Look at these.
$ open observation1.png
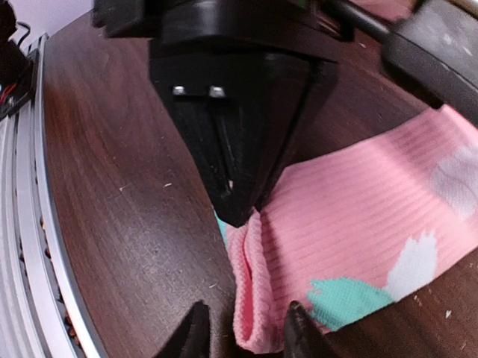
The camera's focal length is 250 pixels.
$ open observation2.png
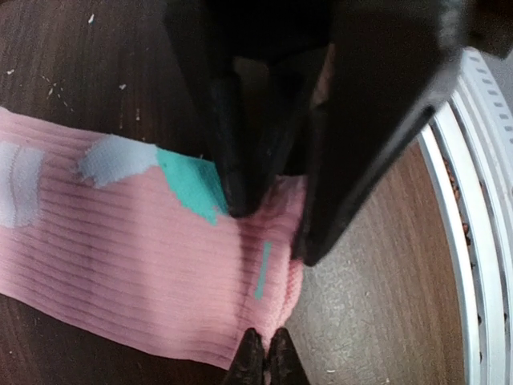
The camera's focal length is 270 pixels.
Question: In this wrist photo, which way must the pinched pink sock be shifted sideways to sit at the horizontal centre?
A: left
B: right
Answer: B

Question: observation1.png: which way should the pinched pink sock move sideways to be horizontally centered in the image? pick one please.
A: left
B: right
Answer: A

